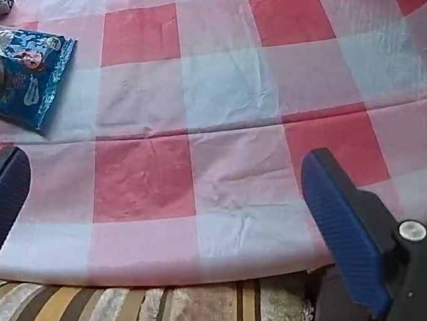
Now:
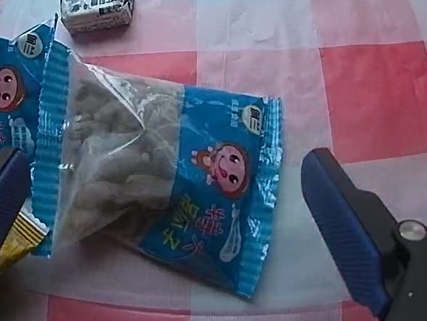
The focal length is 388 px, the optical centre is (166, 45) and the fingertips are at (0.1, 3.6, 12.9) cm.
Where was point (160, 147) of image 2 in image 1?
out of view
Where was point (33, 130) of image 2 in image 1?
out of view
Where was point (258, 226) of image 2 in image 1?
[49, 93]
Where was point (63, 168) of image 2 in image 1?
out of view
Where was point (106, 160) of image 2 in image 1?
out of view
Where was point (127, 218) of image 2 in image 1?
out of view
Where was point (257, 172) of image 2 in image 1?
[53, 66]
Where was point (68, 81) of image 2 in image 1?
out of view
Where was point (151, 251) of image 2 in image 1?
out of view
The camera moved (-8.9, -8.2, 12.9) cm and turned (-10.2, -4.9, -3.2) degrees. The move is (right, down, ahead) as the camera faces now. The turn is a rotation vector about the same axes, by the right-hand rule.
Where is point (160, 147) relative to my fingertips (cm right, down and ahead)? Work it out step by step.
In image 1: out of view, so can't triangulate
Estimated depth: about 12.2 cm
Right of the camera = (x - centre x) * depth / focal length = (160 - 166) * 12.2 / 388 = -0.2 cm
Down from the camera = (y - centre y) * depth / focal length = (147 - 45) * 12.2 / 388 = 3.2 cm
From the fingertips = (right, down, depth) - fingertips = (-0.2, 3.2, 12.2) - (0.1, 3.6, 12.9) = (-0.3, -0.4, -0.7) cm
Would the fingertips close on that exact spot? yes
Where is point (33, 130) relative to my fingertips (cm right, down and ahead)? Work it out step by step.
In image 1: out of view, so can't triangulate
Estimated depth: about 15.3 cm
Right of the camera: about -5.6 cm
Down from the camera: about 3.5 cm
From the fingertips = (right, down, depth) - fingertips = (-5.6, 3.5, 15.3) - (0.1, 3.6, 12.9) = (-5.7, -0.1, 2.4) cm
Would the fingertips close on that exact spot? no
